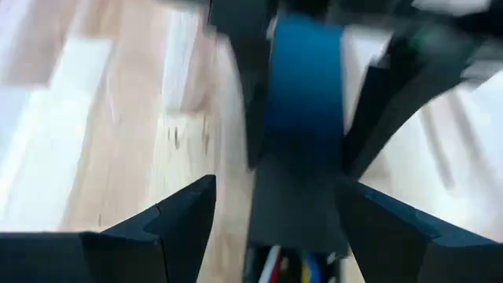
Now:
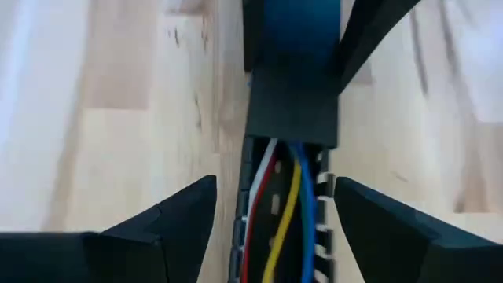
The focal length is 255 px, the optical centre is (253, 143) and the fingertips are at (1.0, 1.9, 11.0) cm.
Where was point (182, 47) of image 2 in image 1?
[182, 149]
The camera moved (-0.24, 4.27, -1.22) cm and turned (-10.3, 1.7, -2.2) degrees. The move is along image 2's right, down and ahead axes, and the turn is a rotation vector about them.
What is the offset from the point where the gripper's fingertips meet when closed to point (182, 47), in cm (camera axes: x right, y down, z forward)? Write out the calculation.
In image 1: (182, 149)
Lens distortion: small
Without the rotation = (182, 149) rotated by (10.3, -1.7, 2.2) degrees = (173, 100)
Shift in y = 100 - 47 = 53 px
Pixels from centre = 100 - 143 = -43 px
Depth = (focal length * move down - pixels from centre * move ahead) / shift = (255 * 4.27 - (-43) * (-1.22)) / 53 = (1088.85 - 52.46) / 53 = 1036.39 / 53 = 19.6 cm
Right of the camera = (x - centre x) * depth / focal length = (182 - 253) * 19.6 / 255 = -5.5 cm
Down from the camera = (y - centre y) * depth / focal length = (47 - 143) * 19.6 / 255 = -7.4 cm
From the fingertips = (right, down, depth) - fingertips = (-5.5, -7.4, 19.6) - (1.0, 1.9, 11.0) = (-6.5, -9.3, 8.6) cm
Between the fingers? no
